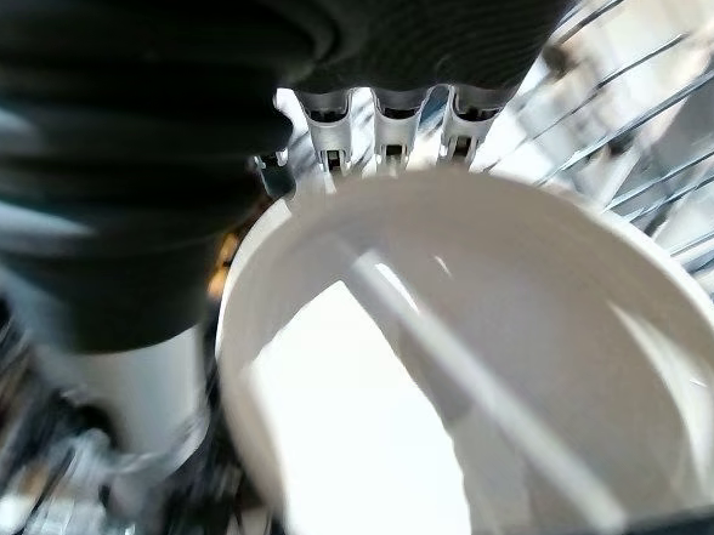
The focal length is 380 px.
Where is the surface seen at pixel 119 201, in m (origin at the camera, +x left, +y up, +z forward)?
(0.038, 0.011, 0.062)

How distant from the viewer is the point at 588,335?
0.546 feet

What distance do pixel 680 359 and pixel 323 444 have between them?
15.6 cm

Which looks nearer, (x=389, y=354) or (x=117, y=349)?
(x=117, y=349)

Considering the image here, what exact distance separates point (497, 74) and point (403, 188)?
0.084m

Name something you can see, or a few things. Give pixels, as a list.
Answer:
- white plate [455, 368]

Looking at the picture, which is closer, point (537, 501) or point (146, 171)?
point (146, 171)

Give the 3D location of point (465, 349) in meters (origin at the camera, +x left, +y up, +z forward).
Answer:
(-0.047, -0.036, 0.167)

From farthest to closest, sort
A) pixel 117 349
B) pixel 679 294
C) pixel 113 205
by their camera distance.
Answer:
pixel 679 294, pixel 117 349, pixel 113 205

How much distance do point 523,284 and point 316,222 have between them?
9.7cm

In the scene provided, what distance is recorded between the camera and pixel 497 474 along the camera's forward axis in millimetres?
174

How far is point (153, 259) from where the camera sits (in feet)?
0.232

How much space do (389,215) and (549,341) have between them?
0.088 meters

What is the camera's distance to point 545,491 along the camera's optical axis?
172 millimetres

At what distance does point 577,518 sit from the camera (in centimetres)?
16.9

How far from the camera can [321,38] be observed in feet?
0.208

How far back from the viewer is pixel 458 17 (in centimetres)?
6.7

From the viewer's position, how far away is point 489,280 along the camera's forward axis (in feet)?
0.572
